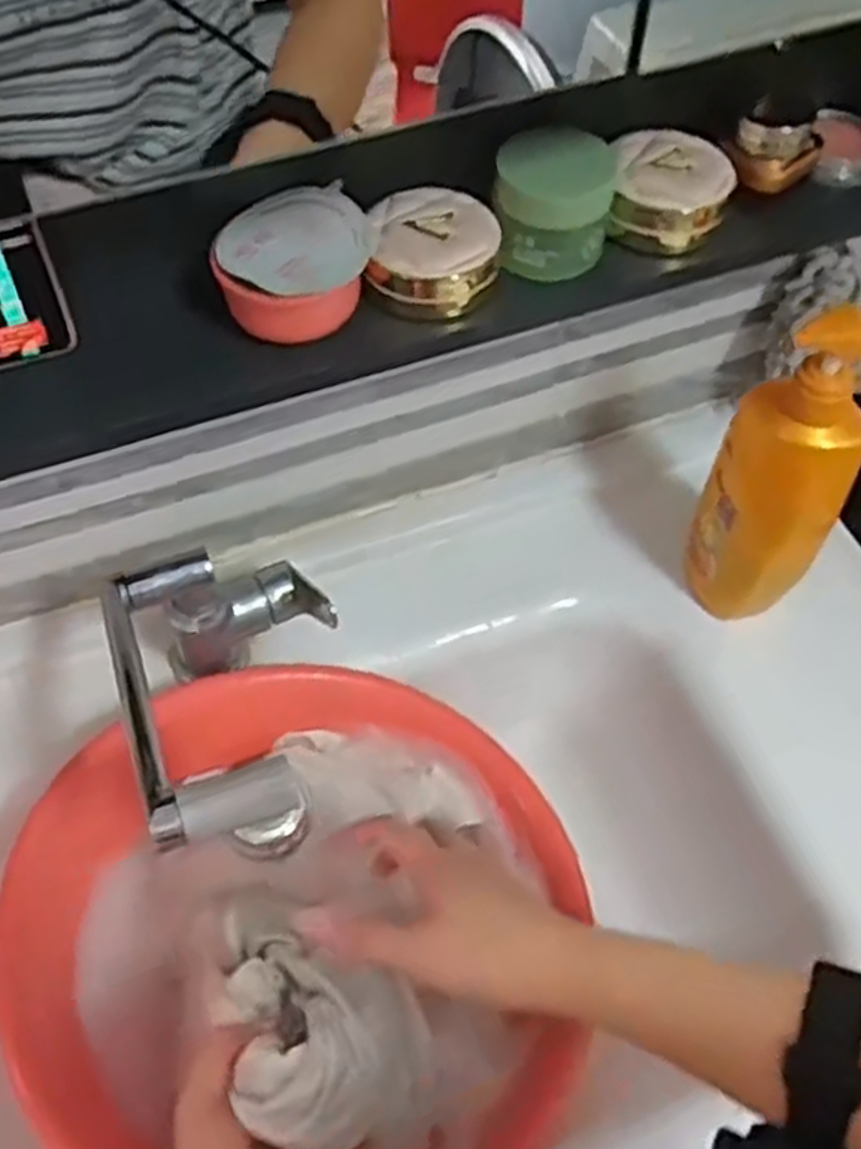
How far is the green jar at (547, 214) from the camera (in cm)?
52.9
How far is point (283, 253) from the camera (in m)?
0.48
